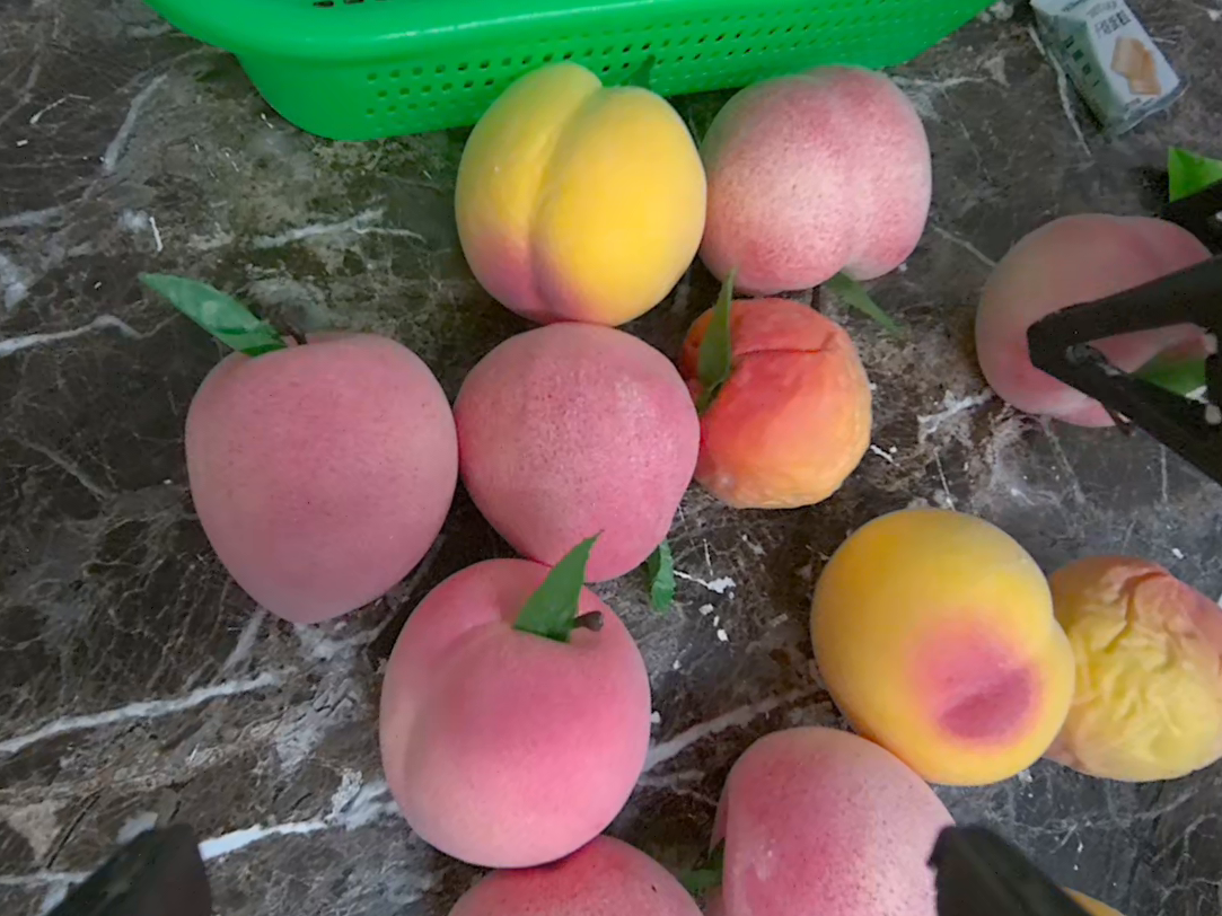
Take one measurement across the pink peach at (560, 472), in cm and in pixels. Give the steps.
True span ≈ 6.9 cm
Opposite edges: (529, 558), (614, 329)
Span in pixels = √((614 − 529)² + (558 − 329)²) = 244 px
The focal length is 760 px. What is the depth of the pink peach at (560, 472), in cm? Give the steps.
Distance = focal length × true span ÷ span in pixels = 760 × 6.9 ÷ 244 = 21.5 cm
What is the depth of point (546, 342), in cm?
22.9
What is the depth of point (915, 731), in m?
0.229
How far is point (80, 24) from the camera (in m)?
0.278
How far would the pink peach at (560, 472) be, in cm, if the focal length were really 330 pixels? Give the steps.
Distance = focal length × true span ÷ span in pixels = 330 × 6.9 ÷ 244 = 9.3 cm
